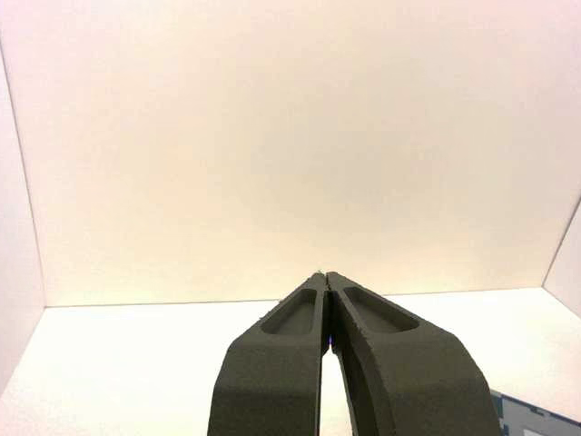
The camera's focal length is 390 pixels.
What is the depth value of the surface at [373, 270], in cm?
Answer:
I'd estimate 84.6 cm.
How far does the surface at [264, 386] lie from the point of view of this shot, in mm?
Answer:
That's 71 mm.
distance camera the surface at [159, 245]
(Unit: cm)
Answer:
72.0 cm from the camera.
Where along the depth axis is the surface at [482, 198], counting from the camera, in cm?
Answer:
82.4 cm.
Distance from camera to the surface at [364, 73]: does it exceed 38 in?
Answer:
no
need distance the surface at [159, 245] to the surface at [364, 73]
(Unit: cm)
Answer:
roughly 47.2 cm
